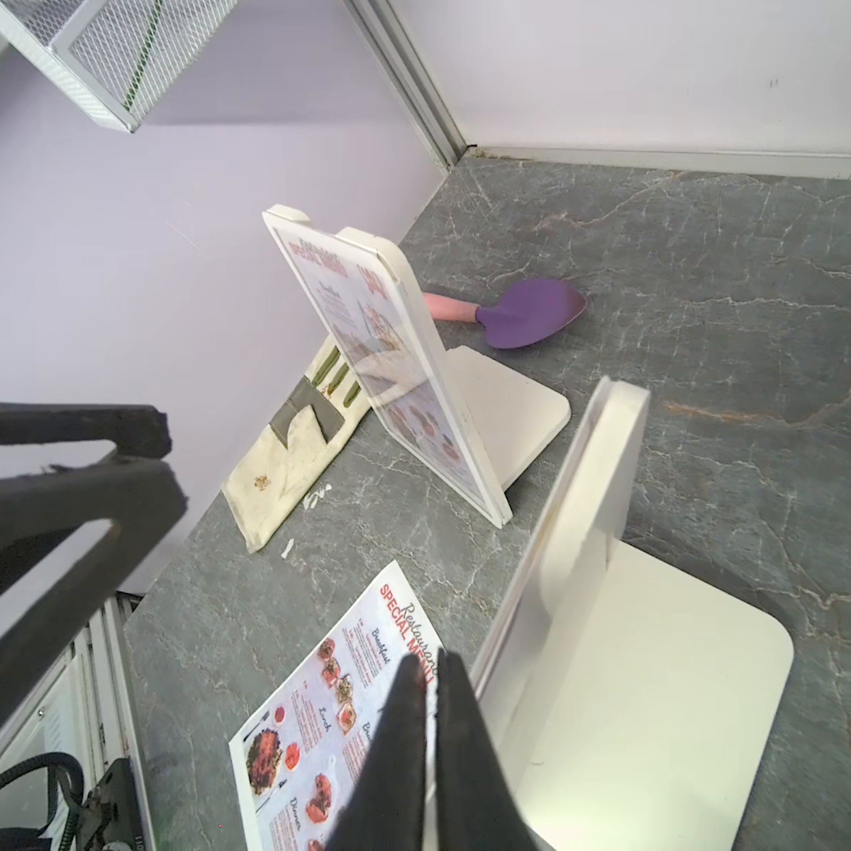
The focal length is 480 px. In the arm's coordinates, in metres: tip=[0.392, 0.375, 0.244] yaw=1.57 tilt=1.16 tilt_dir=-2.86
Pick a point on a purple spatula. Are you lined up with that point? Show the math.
Purple spatula: pixel (537, 306)
Going straight down, the gripper lands at: (660, 741)
Error right in the picture ≈ -0.021 m
Error up in the picture ≈ 0.304 m
Picture right, in the arm's axes = (cos(yaw), sin(yaw)) = (cos(1.57), sin(1.57)) = (0.001, 1.000)
Picture up, in the arm's axes = (-sin(yaw), cos(yaw)) = (-1.000, 0.001)
Move = error right × picture right + error up × picture up = -0.021 × (0.001, 1.000) + 0.304 × (-1.000, 0.001) = (-0.304, -0.021) m
New position = tip + move = (0.392, 0.375) + (-0.304, -0.021) = (0.088, 0.354) m
Length of the move = √((-0.304)² + (-0.021)²) = 0.305 m
Lined up (within 0.02 m)? 0.305 ≥ 0.02, so no
